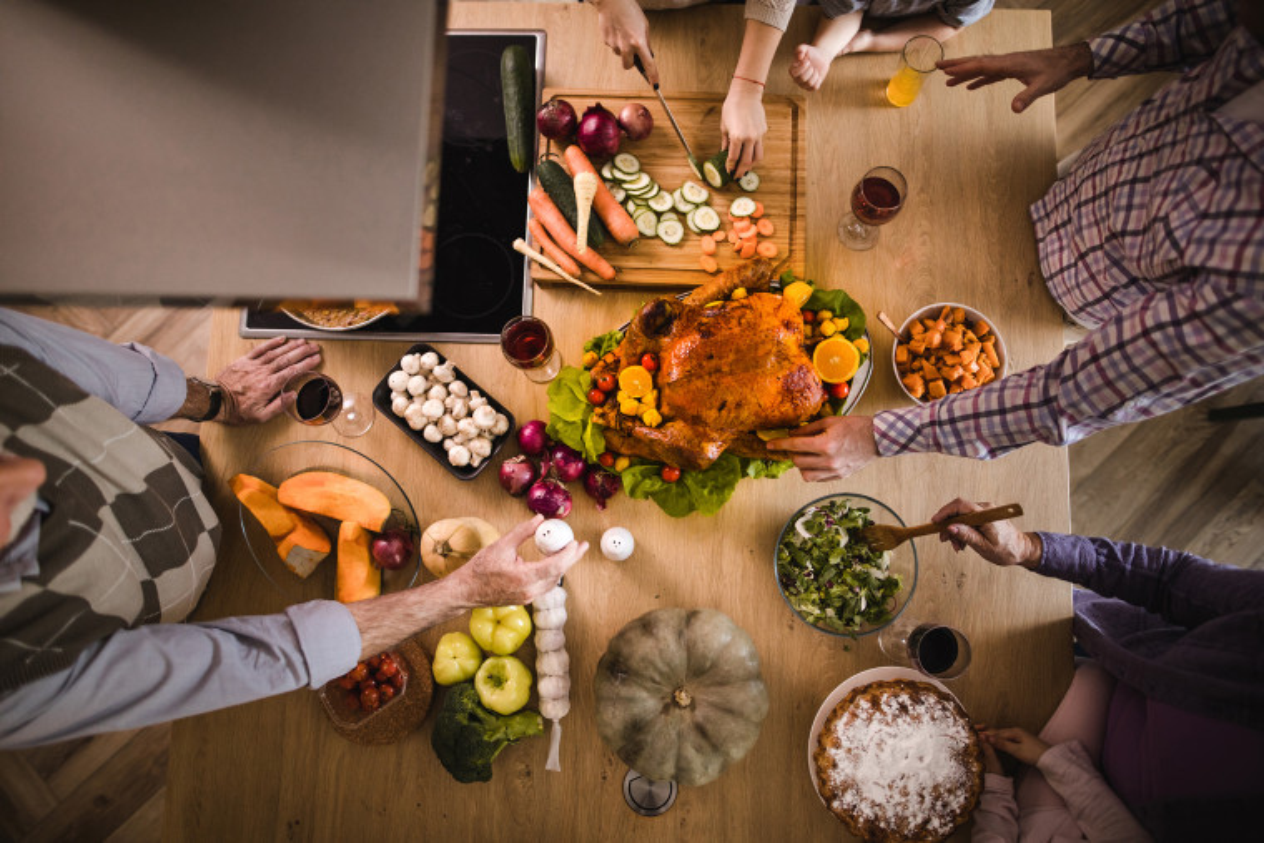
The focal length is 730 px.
| width across the whole roasted turkey at (x=715, y=371) | 298 mm |
| the string of garlic at (x=553, y=667) span | 282 mm |
| straight-line distance the string of garlic at (x=553, y=667) to the green pumpkin at (x=681, y=695) | 217 mm |
| the glass salad bowl at (x=842, y=567) physical width | 228 mm |
| the string of garlic at (x=553, y=667) distance from lens | 1145 mm |
| the glass salad bowl at (x=842, y=567) depth (from camera) | 1145 mm |
| the green pumpkin at (x=681, y=695) compared to the bunch of carrot at (x=562, y=231), nearer | the green pumpkin |
